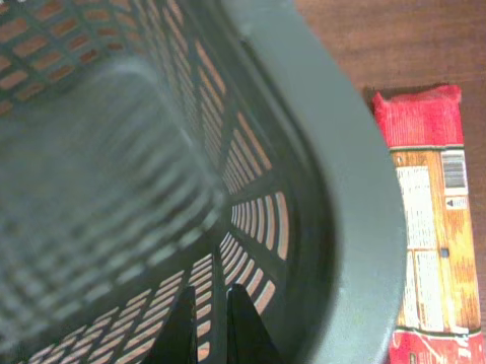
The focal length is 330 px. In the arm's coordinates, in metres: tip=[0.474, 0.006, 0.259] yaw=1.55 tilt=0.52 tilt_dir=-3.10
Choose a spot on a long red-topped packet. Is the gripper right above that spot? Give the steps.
Long red-topped packet: at (436, 336)
Spot straight below the gripper: (229, 235)
Gap right in the image ≈ 0.198 m
Gap up in the image ≈ -0.090 m
Image right, in the arm's axes = (cos(yaw), sin(yaw)) = (cos(1.55), sin(1.55)) = (0.021, 1.000)
Image up, in the arm's axes = (-sin(yaw), cos(yaw)) = (-1.000, 0.021)
Move = gap right · image right + gap up · image up = 0.198 · (0.021, 1.000) + (-0.090) · (-1.000, 0.021) = (0.094, 0.196) m
Target = tip + move = (0.474, 0.006) + (0.094, 0.196) = (0.568, 0.202) m
Length of the move = √(0.094² + 0.196²) = 0.217 m
Lined up (within 0.02 m)? 0.217 ≥ 0.02, so no
